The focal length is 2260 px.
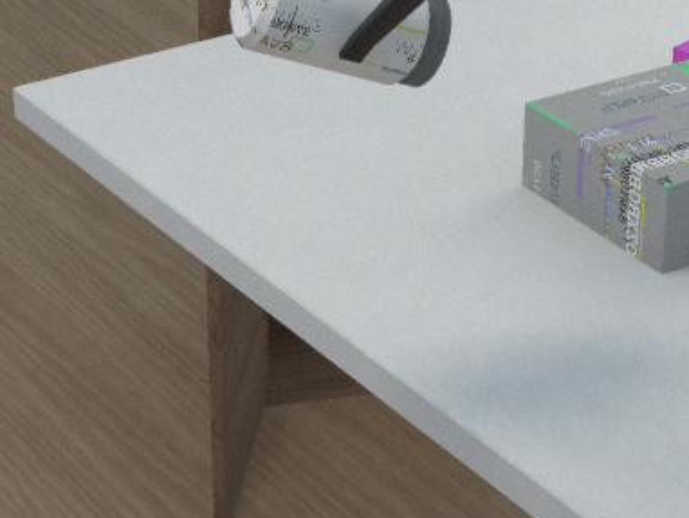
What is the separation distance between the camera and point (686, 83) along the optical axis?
1733 millimetres

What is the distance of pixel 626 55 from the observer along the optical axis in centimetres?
196.3

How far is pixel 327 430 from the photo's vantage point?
9.613ft

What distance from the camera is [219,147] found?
5.897 ft

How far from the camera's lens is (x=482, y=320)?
1.550m

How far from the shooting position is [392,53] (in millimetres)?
1350

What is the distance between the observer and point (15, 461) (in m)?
2.866

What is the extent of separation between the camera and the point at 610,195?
1.637 meters

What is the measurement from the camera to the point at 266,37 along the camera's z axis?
1.323 m
